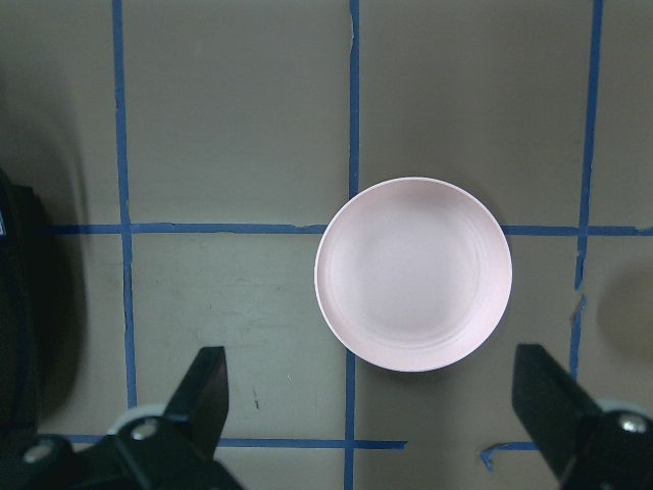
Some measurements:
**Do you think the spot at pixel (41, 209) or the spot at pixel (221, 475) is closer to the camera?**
The spot at pixel (221, 475) is closest.

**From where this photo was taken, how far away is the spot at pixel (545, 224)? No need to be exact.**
That's 50cm.

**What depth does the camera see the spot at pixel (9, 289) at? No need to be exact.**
About 44cm.

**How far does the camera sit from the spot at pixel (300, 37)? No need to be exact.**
Close to 48cm.

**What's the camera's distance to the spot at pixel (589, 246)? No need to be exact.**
Roughly 50cm.

